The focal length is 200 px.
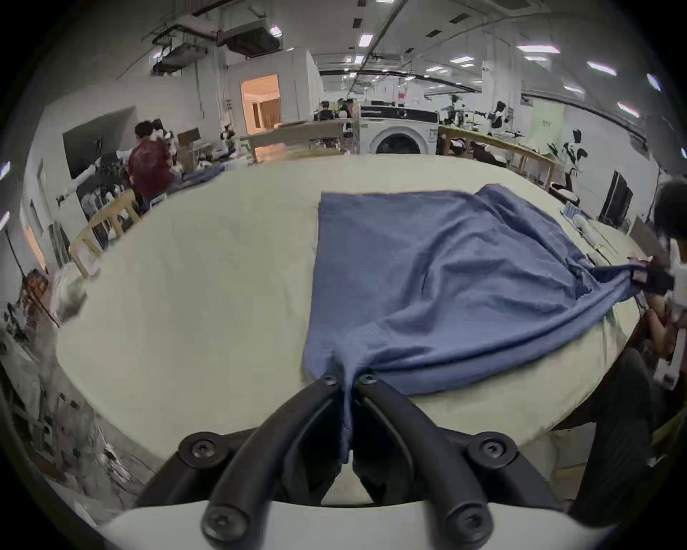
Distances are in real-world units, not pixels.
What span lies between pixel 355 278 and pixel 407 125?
4.777 feet

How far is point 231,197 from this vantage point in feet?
1.77

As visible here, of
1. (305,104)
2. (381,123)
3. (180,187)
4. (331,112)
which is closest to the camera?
(180,187)

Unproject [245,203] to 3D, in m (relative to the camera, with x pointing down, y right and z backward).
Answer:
(-0.193, -0.263, -0.487)

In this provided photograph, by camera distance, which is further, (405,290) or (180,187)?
(180,187)

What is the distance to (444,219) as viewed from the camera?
1.114ft

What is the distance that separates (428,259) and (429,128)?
1474 millimetres

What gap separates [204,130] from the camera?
3.73m

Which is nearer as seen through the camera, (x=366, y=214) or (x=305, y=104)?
(x=366, y=214)

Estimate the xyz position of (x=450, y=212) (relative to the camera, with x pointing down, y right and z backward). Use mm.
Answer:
(-128, 216, -364)

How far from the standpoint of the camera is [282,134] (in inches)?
47.31

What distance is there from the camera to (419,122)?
112.1 centimetres

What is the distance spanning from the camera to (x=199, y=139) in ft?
11.74

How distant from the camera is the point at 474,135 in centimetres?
112.0

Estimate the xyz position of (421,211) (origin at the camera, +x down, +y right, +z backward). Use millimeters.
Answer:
(-123, 149, -361)

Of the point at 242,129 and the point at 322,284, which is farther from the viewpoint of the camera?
the point at 242,129

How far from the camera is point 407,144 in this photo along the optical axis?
1276 mm

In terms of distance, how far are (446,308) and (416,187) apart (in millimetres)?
461

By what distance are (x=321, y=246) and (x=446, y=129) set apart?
1560 millimetres

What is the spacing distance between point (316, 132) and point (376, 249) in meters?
1.41

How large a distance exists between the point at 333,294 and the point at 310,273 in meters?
0.06

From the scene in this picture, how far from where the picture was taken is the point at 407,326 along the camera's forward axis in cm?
19.5

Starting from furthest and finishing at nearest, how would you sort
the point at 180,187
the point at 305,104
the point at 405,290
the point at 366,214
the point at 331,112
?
the point at 305,104
the point at 331,112
the point at 180,187
the point at 366,214
the point at 405,290
